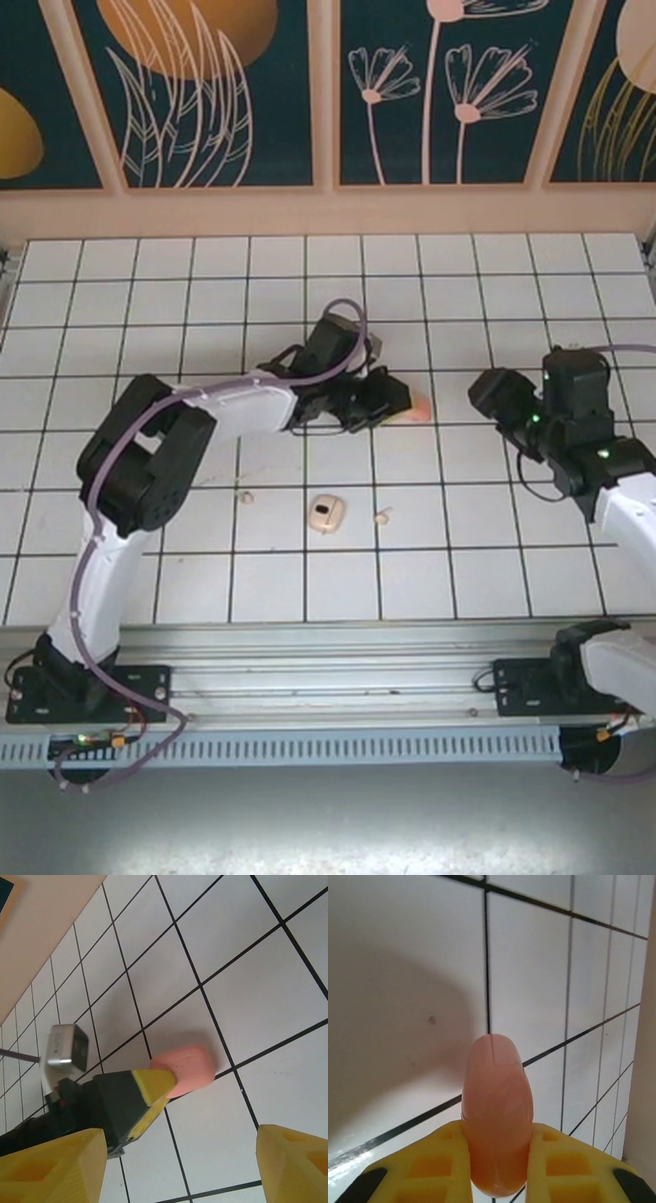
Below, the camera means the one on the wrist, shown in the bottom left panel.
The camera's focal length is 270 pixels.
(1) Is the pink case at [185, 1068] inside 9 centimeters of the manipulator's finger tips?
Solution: No.
